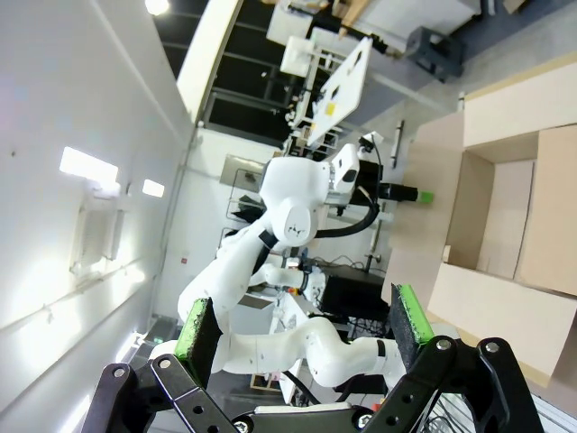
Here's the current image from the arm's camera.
Could you estimate how far the box at pixel x=505, y=226 is from the camera?
0.58 m.
Can you tell me which is farther away, the spot at x=523, y=329 or the spot at x=241, y=177?
The spot at x=241, y=177.
For this image, determine the depth of the spot at x=177, y=41.
2.76 m.
The spot at x=45, y=212 is how far from the camera?
1.20 m.
